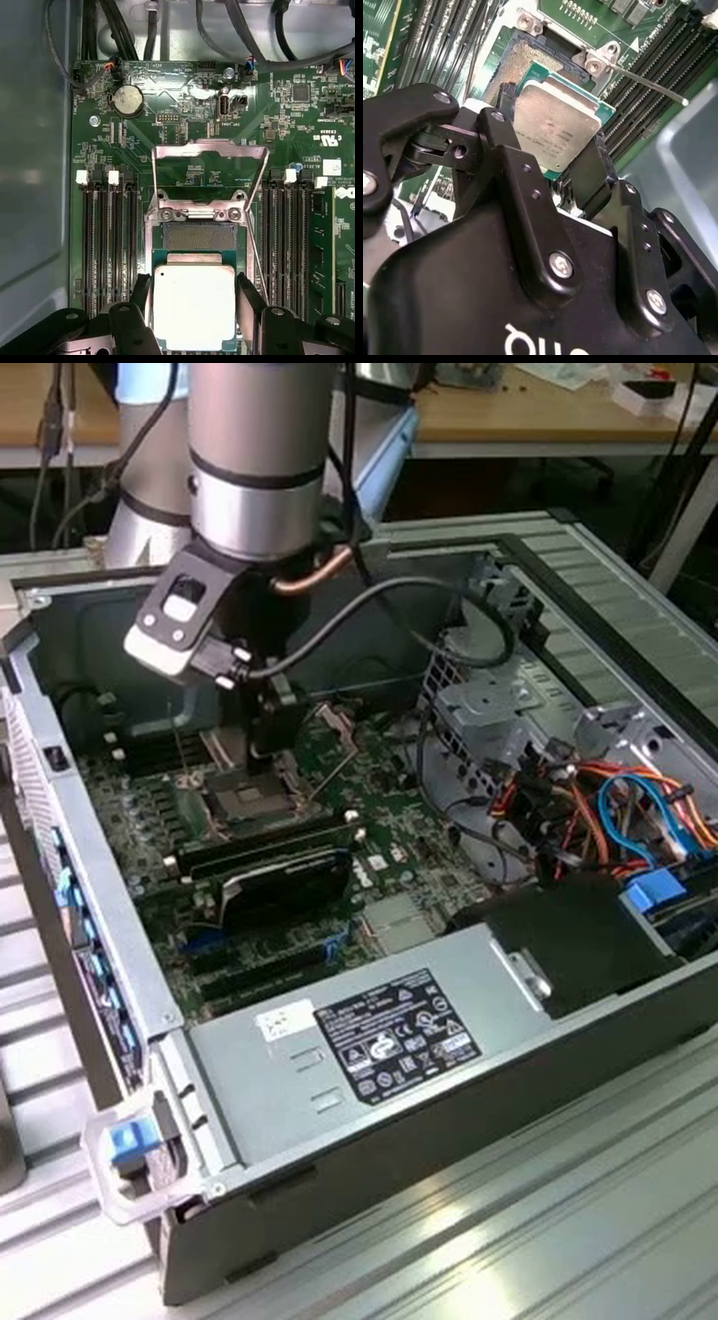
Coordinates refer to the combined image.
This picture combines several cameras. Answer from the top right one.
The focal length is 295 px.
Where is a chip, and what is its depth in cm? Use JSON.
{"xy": [558, 122], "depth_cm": 14.4}
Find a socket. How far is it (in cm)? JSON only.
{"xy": [521, 62], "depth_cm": 17.0}
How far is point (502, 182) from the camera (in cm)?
8.6
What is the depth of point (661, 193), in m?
0.178
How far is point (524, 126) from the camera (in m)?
0.146
